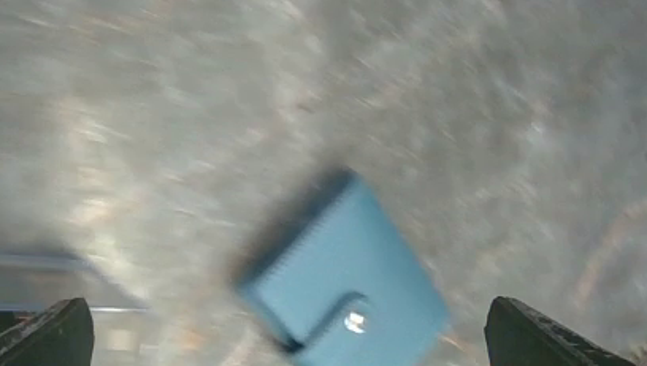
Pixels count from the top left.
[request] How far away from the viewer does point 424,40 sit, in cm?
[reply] 34.7 cm
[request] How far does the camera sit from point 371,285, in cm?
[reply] 33.3 cm
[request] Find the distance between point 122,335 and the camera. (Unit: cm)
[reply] 28.0 cm
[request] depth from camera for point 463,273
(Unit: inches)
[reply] 15.7 in
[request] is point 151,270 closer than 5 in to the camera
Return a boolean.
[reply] false
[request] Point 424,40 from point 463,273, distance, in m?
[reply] 0.136 m
